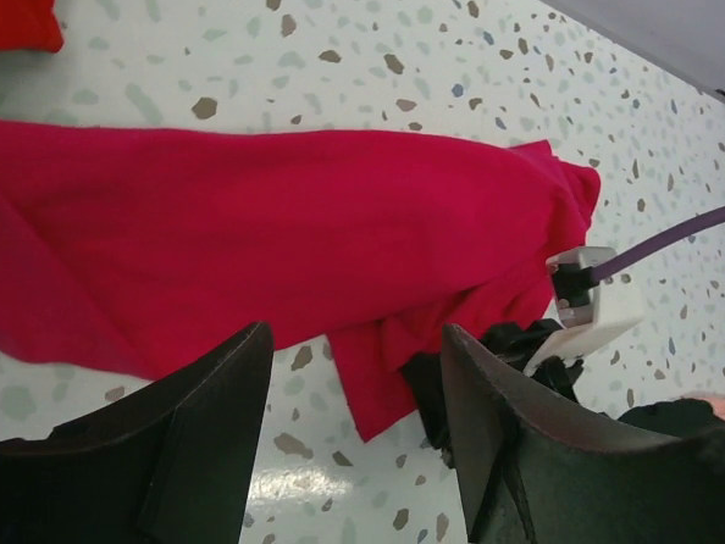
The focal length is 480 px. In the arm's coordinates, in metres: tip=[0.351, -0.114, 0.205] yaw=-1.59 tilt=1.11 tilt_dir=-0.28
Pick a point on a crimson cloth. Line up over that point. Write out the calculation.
Crimson cloth: pixel (138, 244)
Going straight down, the gripper lands at: (228, 343)
Gap right in the image ≈ -0.059 m
Gap up in the image ≈ 0.060 m
Image right, in the arm's axes = (cos(yaw), sin(yaw)) = (cos(-1.59), sin(-1.59)) = (-0.019, -1.000)
Image up, in the arm's axes = (-sin(yaw), cos(yaw)) = (1.000, -0.019)
Move = gap right * image right + gap up * image up = -0.059 * (-0.019, -1.000) + 0.060 * (1.000, -0.019) = (0.061, 0.058) m
Target = tip + move = (0.351, -0.114) + (0.061, 0.058) = (0.412, -0.056) m
Distance to move = sqrt(0.061^2 + 0.058^2) = 0.084 m
Already lined up (within 0.02 m)? 0.084 >= 0.02, so no
